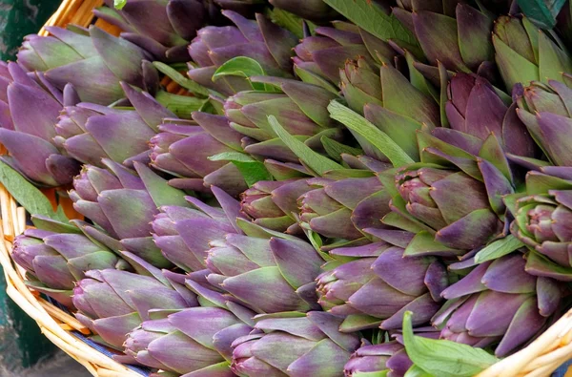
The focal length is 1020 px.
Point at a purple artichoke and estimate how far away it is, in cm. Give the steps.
Pixel: (86, 62)
Edge pixels: (21, 49), (155, 83)
Size in pixels = √((155 − 21)² + (83 − 49)²) = 138 px
Actual size ≈ 11.4 cm
Depth = focal length × actual size ÷ size in pixels = 1020 × 11.4 ÷ 138 = 84.3 cm
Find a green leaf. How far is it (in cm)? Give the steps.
Pixel: (370, 134)
Edge pixels: (330, 103), (409, 163)
Size in pixels = √((409 − 330)² + (163 − 103)²) = 99 px
Actual size ≈ 6.4 cm
Depth = focal length × actual size ÷ size in pixels = 1020 × 6.4 ÷ 99 = 65.9 cm
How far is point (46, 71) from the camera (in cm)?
84.8
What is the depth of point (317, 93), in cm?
71.1
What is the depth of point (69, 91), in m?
0.83
